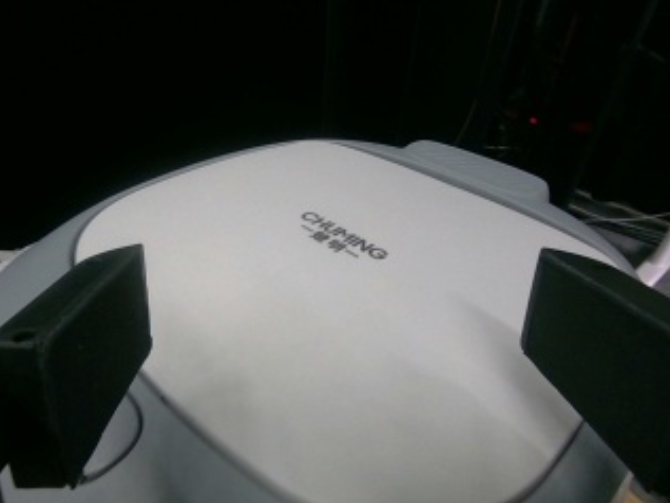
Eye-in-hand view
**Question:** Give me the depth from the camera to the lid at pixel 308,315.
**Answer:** approx. 5.4in

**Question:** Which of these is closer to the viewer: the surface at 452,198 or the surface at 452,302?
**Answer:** the surface at 452,302

